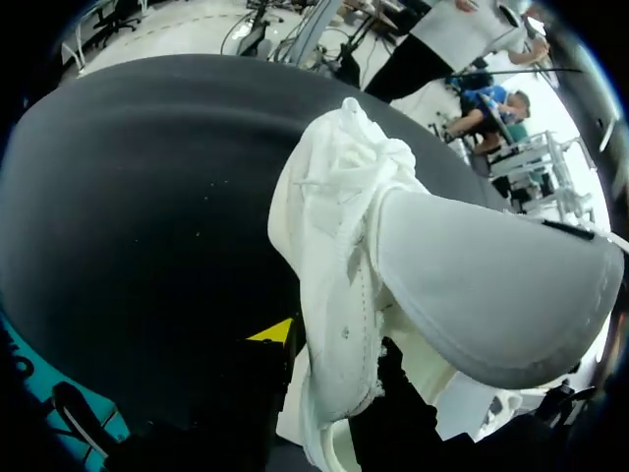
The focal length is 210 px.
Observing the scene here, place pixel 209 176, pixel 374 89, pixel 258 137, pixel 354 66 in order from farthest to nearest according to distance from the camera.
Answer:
pixel 374 89
pixel 354 66
pixel 258 137
pixel 209 176

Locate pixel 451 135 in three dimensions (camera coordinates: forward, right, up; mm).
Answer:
(1766, 1550, 1222)

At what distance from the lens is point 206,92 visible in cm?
14.7

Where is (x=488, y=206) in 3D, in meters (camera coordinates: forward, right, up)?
(0.358, 0.407, 0.083)

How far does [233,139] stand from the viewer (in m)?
0.15

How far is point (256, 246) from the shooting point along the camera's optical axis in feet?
0.49

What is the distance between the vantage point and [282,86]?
183mm

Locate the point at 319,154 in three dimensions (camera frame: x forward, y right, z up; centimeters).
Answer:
(11.5, 0.2, 5.2)

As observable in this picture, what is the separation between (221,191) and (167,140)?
7.6cm

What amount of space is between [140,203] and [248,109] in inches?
5.08

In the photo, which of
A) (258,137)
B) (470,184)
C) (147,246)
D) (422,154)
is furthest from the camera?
(470,184)

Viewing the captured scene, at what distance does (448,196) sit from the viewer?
0.882 feet

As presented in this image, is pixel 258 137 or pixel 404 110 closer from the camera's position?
pixel 258 137

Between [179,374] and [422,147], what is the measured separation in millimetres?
392

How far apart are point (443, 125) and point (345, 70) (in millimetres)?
1927

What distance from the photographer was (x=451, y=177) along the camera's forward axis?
28.7 cm

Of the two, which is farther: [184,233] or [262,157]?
[262,157]

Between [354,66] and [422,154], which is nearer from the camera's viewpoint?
[422,154]

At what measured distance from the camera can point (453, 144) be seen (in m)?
1.44

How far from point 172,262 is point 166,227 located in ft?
0.08

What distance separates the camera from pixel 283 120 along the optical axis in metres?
0.17

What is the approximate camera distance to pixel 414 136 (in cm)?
26.0

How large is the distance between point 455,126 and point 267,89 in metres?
2.48
